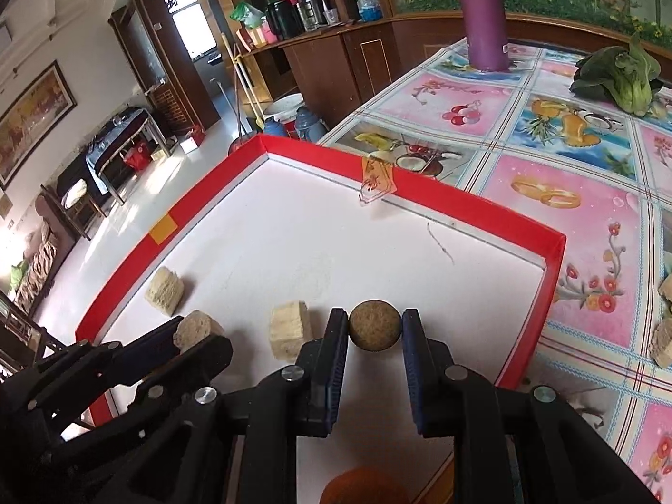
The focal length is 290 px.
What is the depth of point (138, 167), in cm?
272.9
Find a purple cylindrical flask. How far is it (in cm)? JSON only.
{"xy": [480, 0], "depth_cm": 26.9}
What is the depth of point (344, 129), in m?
0.27
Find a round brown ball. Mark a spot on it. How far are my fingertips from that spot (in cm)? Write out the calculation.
Where the fingertips would meet: at (376, 321), depth ≈ 12.9 cm
Round brown ball: at (374, 325), depth ≈ 11.4 cm
Forward = object depth - fingertip depth = 11.4 - 12.9 = -1.5 cm
Right of the fingertips ≈ -0.1 cm
Down from the fingertips ≈ -0.3 cm
Distance = √(forward² + right² + down²) = √((-1.5)² + (-0.1)² + (-0.3)²) = 1.5 cm
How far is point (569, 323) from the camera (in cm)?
12.2
